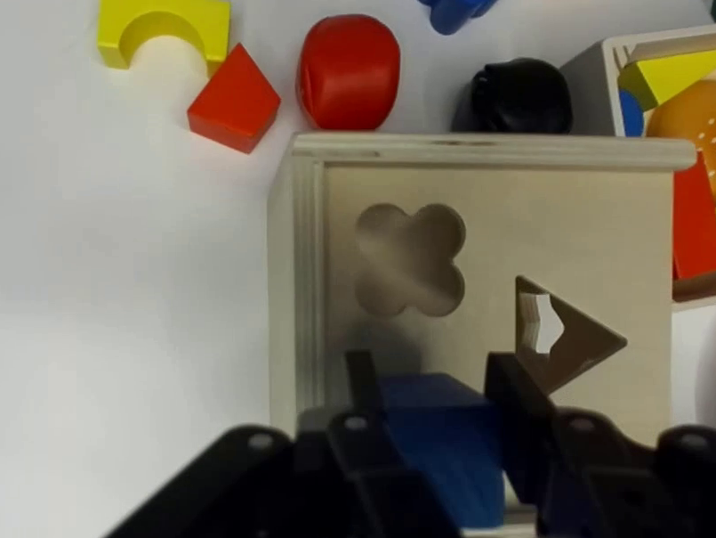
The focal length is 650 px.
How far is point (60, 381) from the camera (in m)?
0.333
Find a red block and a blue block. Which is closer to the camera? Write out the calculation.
Red block: pixel (230, 112), depth ~ 30.3 cm
Blue block: pixel (440, 415), depth ~ 15.6 cm
Comparison: 15.6 < 30.3
Answer: blue block
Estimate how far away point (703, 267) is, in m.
0.328
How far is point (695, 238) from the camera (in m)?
0.328
